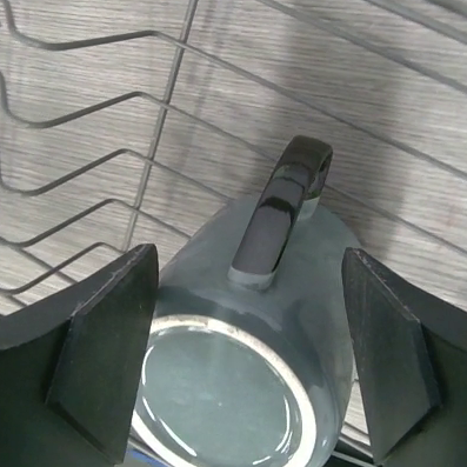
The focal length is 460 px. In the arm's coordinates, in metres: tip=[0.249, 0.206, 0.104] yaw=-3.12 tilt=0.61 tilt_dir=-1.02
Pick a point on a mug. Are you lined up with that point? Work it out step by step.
Mug: at (233, 388)
Where the gripper would land if lowered straight down: (248, 253)
Error right in the picture: about 0.003 m
Error up in the picture: about -0.036 m
Picture right, in the arm's axes = (cos(yaw), sin(yaw)) = (cos(-3.12), sin(-3.12)) = (-1.000, -0.022)
Picture up, in the arm's axes = (-sin(yaw), cos(yaw)) = (0.022, -1.000)
Move = error right * picture right + error up * picture up = 0.003 * (-1.000, -0.022) + (-0.036) * (0.022, -1.000) = (-0.004, 0.036) m
New position = tip + move = (0.249, 0.206) + (-0.004, 0.036) = (0.245, 0.242) m
Length of the move = sqrt((-0.004)^2 + 0.036^2) = 0.036 m
Lined up (within 0.02 m)? 0.036 >= 0.02, so no
